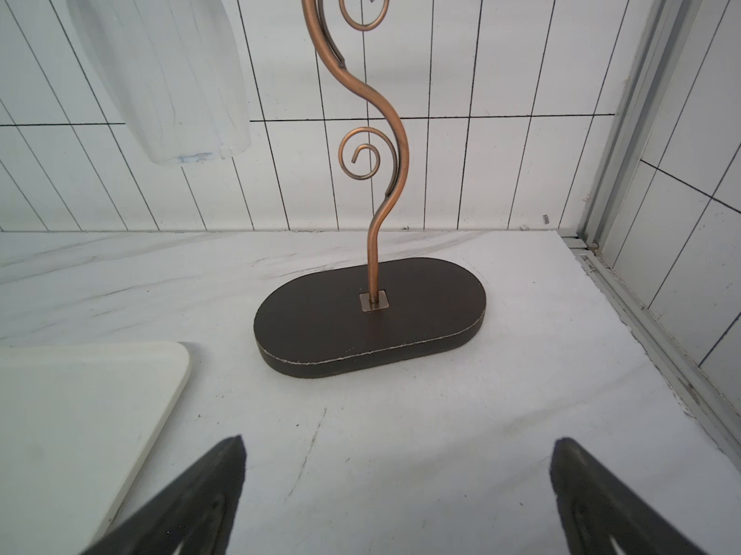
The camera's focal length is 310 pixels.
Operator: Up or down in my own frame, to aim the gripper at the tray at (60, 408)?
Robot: Move down.
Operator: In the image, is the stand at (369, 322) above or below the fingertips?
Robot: In the image, the stand at (369, 322) is above the fingertips.
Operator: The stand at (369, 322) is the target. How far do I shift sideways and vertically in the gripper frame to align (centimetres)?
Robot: Move 2.6 centimetres left and 7.0 centimetres down.
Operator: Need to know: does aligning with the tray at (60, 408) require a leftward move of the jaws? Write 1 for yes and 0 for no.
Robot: 1
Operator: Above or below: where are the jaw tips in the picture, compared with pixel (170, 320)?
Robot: The jaw tips appear below pixel (170, 320) in the picture.
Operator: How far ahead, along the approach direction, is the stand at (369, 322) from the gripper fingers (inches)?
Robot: 6.6 inches along the approach axis.
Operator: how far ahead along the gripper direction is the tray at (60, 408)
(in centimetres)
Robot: Approximately 10.5 centimetres.
